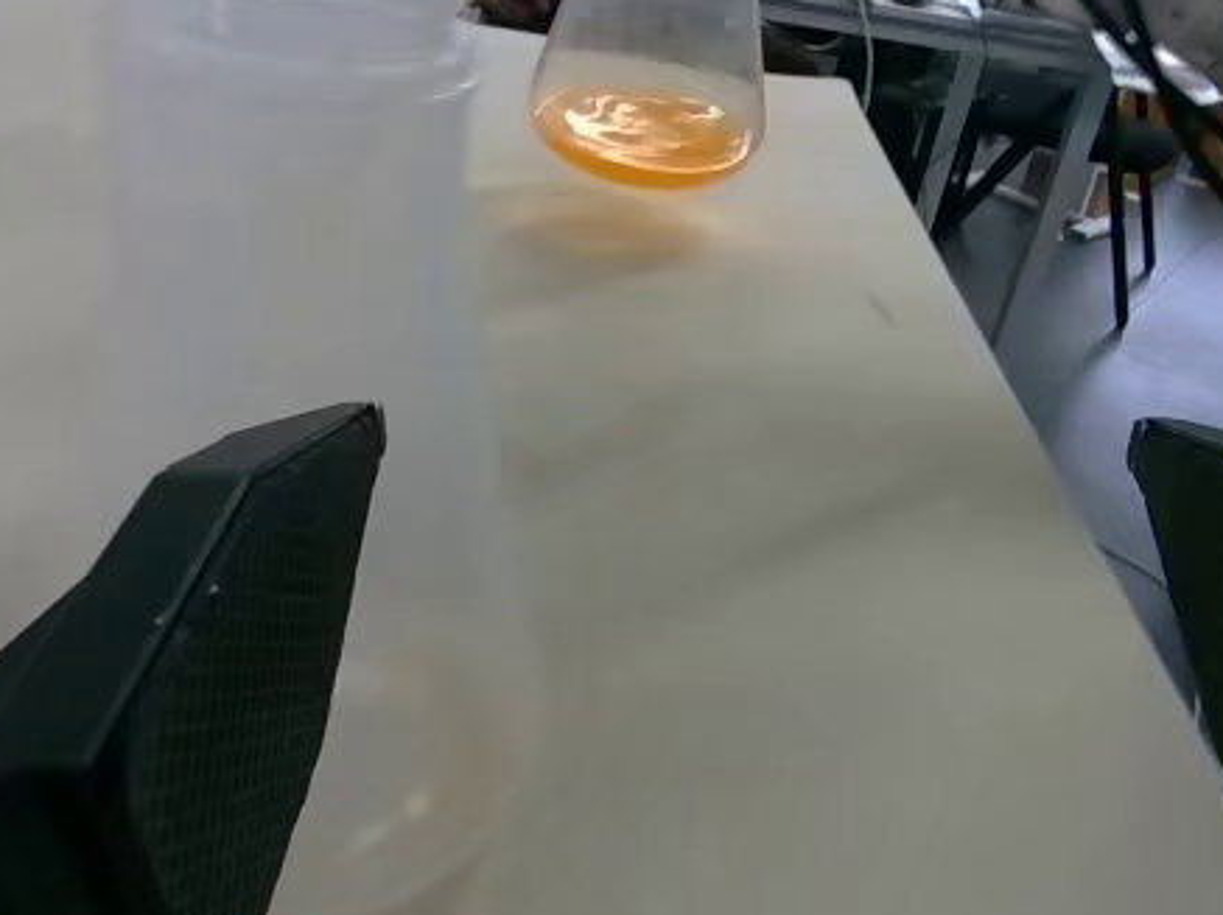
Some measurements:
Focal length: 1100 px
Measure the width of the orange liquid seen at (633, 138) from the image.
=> About 1.5 in.
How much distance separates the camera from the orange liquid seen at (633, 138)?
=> About 17.1 in.
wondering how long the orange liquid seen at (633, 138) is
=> About 3.3 in.
